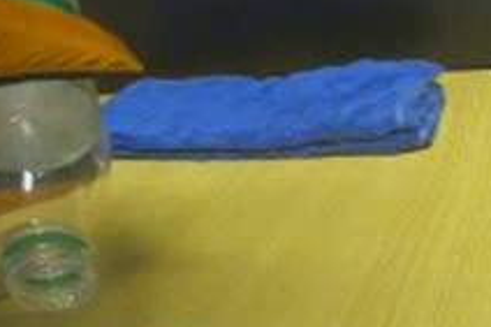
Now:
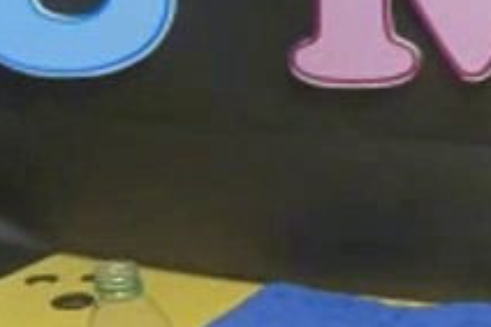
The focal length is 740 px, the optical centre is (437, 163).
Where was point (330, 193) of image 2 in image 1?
out of view
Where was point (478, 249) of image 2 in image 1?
out of view
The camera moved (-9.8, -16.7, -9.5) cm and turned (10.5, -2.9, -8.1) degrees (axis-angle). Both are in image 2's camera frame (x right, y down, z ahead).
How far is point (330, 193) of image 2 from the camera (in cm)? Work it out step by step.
In image 1: out of view, so can't triangulate
Estimated depth ≈ 78.1 cm
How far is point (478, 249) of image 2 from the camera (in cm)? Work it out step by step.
In image 1: out of view, so can't triangulate
Estimated depth ≈ 77.8 cm
